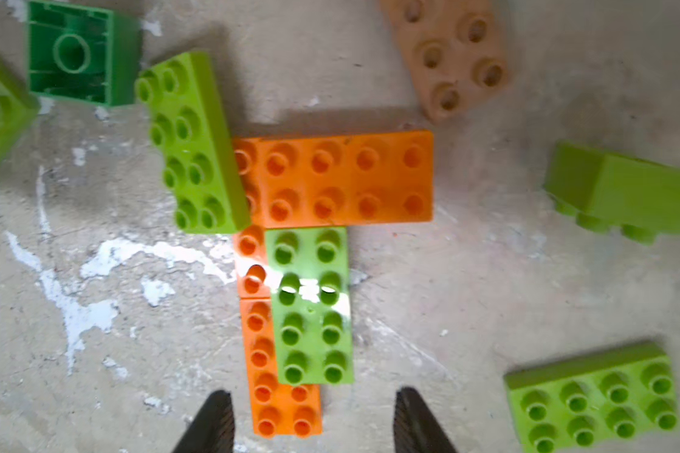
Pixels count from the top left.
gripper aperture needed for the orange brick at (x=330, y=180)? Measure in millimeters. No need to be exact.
31
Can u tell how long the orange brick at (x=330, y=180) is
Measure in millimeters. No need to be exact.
72
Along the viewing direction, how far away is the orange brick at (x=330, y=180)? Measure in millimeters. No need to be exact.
152
